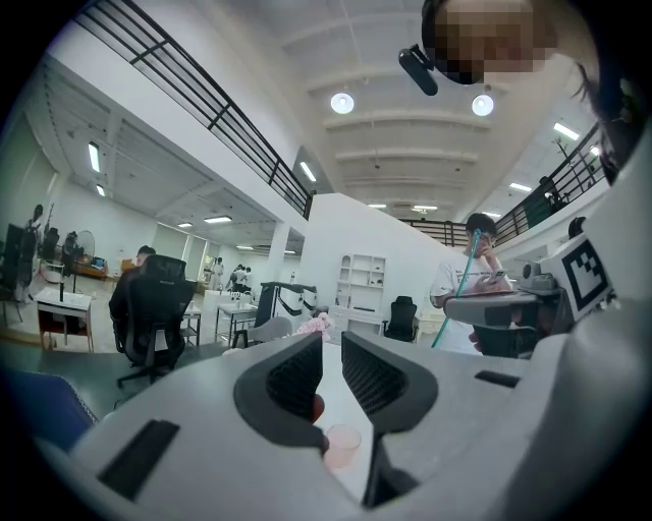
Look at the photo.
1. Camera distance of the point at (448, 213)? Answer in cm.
643.0
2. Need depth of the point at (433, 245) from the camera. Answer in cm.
287.6
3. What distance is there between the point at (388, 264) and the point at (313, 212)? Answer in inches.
91.6
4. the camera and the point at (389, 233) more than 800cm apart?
nope
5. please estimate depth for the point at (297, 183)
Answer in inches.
144.5
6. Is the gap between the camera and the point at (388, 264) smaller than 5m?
yep
